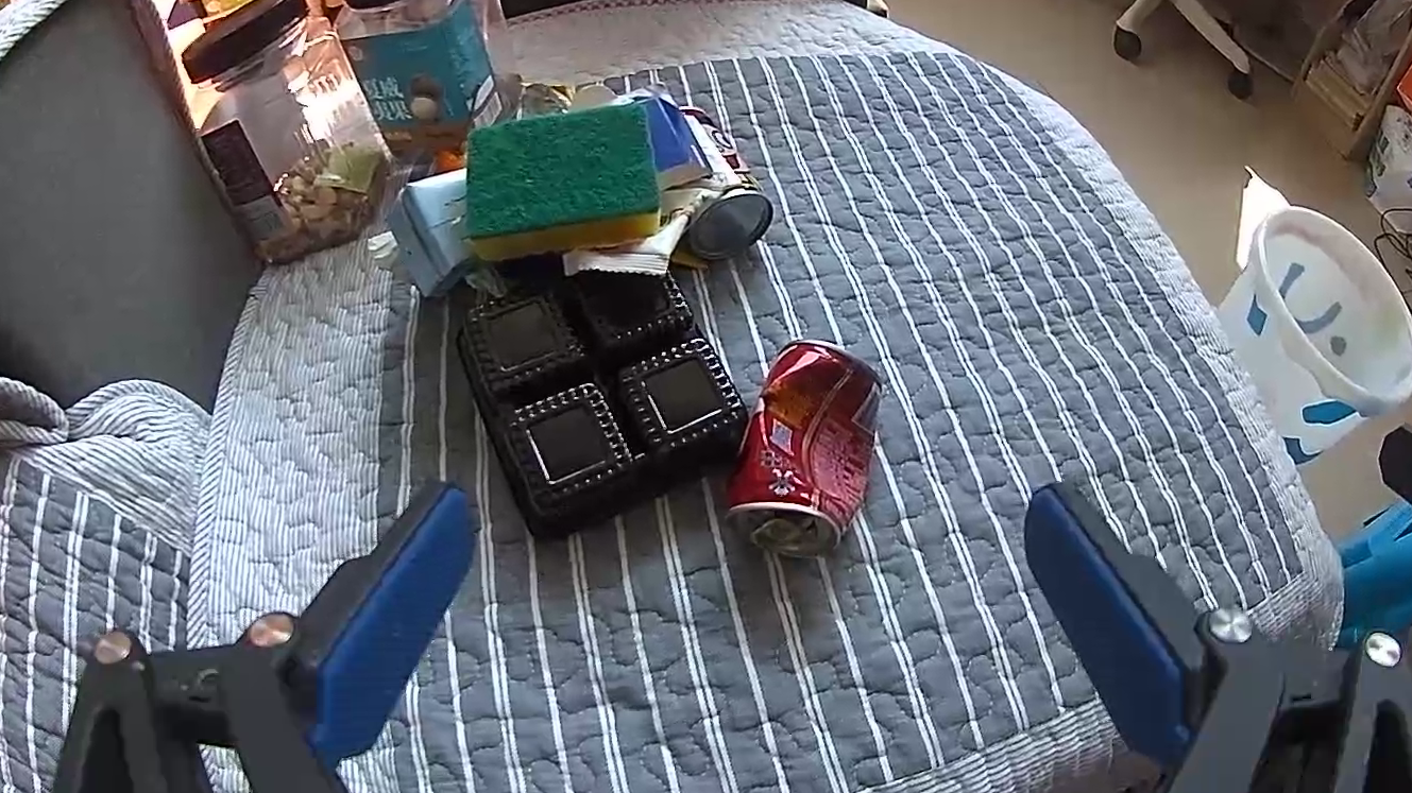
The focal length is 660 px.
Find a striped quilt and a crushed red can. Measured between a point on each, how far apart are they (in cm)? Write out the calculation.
Striped quilt: pixel (883, 233), depth: about 39.9 cm
Crushed red can: pixel (805, 447), depth: about 27.3 cm
Gap in the image plane: about 12.1 cm
Depth gap = 39.9 - 27.3 = 12.6 cm
Total distance = sqrt(gap in the image plane^2 + depth gap^2) = sqrt(12.1^2 + 12.6^2) = 17.5 cm
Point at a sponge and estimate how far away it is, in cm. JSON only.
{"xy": [561, 182], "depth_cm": 27.6}
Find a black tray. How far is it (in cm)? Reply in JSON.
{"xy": [596, 408], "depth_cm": 27.0}
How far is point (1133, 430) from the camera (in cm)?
31.3
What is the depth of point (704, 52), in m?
0.502
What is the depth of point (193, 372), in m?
0.271
